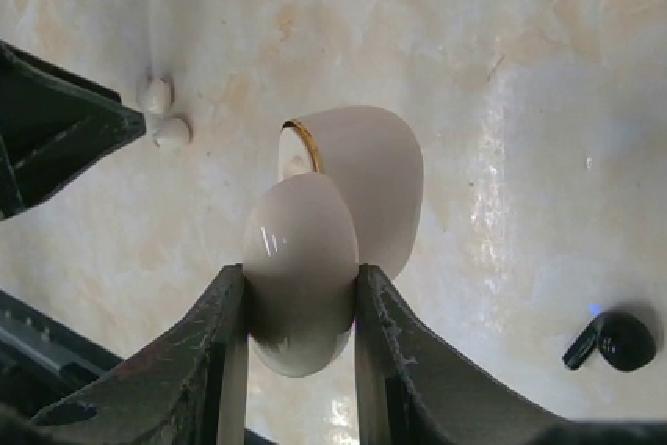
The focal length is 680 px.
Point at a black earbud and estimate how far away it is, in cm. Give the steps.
Location: (616, 334)
Opposite edges: (575, 340), (655, 343)
Apparent size = sqrt((655 - 575)**2 + (343 - 340)**2) = 80 px
True size ~ 2.4 cm
Depth = focal length * true size / apparent size = 680 * 2.4 / 80 = 20.4 cm
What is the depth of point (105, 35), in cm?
38.4
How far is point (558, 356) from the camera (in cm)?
22.3
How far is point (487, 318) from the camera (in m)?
0.239
